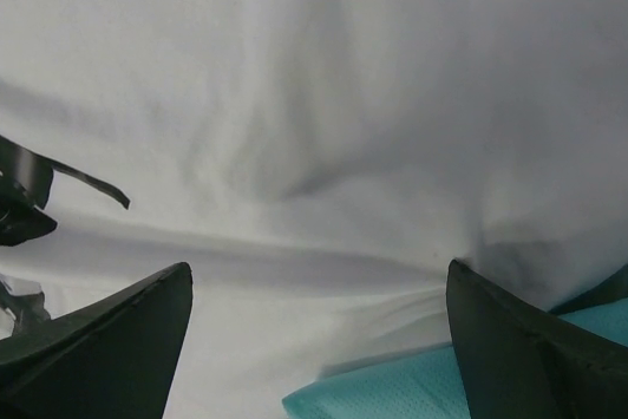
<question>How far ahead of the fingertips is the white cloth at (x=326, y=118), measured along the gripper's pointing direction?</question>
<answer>3.6 cm.</answer>
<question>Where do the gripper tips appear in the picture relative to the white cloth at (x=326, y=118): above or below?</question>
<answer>Below.</answer>
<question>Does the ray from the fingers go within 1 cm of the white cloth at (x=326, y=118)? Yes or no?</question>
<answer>No.</answer>
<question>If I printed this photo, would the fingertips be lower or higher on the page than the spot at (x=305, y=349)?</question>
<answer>Higher.</answer>
